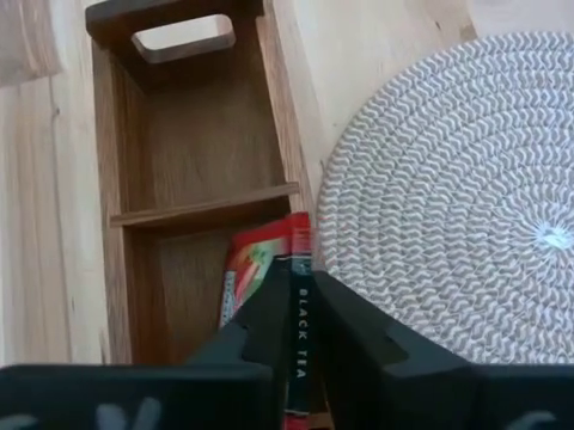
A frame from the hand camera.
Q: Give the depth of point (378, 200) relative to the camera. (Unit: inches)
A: 7.1 in
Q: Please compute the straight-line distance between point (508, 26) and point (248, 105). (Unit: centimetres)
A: 14.0 cm
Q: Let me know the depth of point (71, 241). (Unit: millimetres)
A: 189 mm
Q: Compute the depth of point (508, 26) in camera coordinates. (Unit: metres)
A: 0.205 m
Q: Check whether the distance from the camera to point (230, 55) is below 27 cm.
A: Yes
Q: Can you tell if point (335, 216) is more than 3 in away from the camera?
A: Yes
